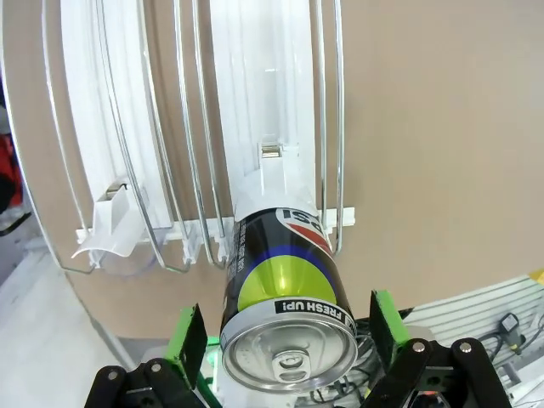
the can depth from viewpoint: 4.2 in
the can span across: 2.1 in
